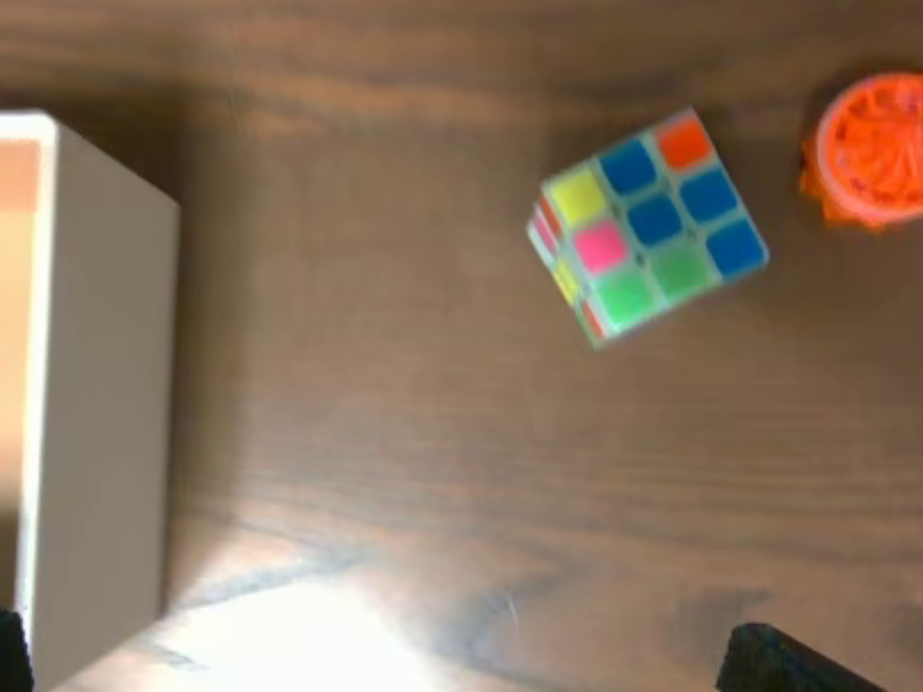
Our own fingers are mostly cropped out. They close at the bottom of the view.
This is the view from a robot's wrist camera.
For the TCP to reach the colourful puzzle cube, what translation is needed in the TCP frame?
8.8 cm right; 2.2 cm up; 17.3 cm forward
